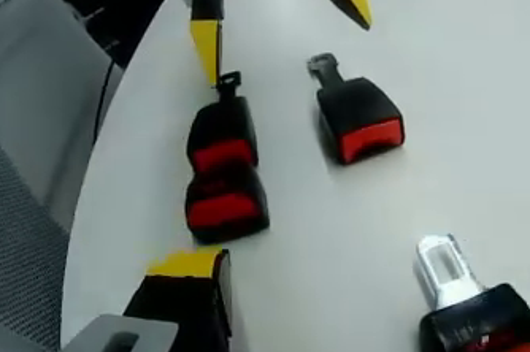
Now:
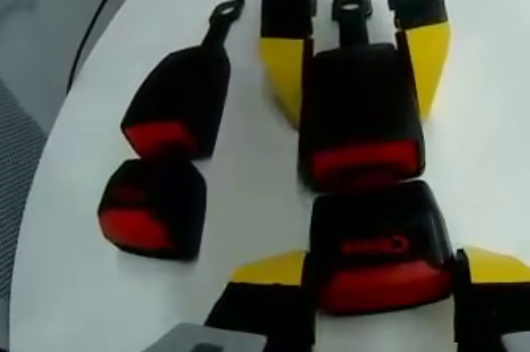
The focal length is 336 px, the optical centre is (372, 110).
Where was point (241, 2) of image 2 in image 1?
[238, 73]
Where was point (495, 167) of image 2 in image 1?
[444, 129]
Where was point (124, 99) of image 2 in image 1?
[155, 153]
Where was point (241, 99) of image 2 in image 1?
[264, 131]
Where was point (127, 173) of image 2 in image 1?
[204, 179]
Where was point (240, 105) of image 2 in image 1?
[265, 135]
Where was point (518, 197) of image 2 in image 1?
[463, 140]
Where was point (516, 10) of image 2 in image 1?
[434, 45]
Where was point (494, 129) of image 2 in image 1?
[437, 111]
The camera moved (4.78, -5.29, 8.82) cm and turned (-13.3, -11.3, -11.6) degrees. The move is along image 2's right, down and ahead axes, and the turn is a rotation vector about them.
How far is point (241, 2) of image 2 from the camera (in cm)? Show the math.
Match in image 1: (238, 73)
Lens distortion: too large to triangulate
Depth by eye ≈ 25.6 cm
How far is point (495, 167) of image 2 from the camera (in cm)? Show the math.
Match in image 1: (444, 129)
Lens distortion: too large to triangulate
Depth by eye ≈ 14.8 cm
